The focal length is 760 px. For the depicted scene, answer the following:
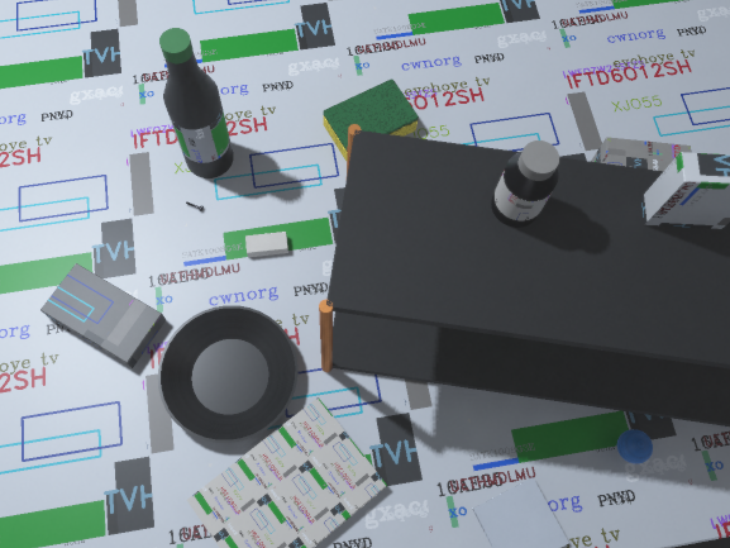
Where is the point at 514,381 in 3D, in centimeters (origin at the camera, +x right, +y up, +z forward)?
(16.5, -11.9, 84.9)

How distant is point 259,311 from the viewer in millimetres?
852

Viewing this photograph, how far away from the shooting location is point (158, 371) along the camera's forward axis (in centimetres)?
82.3

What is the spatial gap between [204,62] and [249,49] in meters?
0.063

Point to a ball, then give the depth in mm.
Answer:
[634, 446], 807 mm

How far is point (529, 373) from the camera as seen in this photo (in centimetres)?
85.3

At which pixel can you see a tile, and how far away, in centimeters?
[520, 527], 80.0 centimeters

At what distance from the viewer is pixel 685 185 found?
0.617m

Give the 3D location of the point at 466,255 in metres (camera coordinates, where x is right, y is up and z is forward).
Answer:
(0.089, 0.017, 0.673)

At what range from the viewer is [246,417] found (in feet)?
2.710

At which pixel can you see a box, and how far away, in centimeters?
(705,190), 62.4 centimeters

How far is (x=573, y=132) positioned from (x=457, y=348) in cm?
33.5

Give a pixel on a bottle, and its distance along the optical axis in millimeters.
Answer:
(195, 108), 797 millimeters

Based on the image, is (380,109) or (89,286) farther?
(380,109)

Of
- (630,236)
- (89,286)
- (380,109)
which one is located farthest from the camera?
(380,109)

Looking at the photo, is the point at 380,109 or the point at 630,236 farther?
the point at 380,109

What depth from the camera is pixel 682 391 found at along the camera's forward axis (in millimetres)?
853

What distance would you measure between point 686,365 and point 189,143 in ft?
2.016

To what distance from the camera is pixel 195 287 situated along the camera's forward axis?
0.884 m

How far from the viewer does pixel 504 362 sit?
0.856m

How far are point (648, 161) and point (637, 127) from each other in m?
0.250
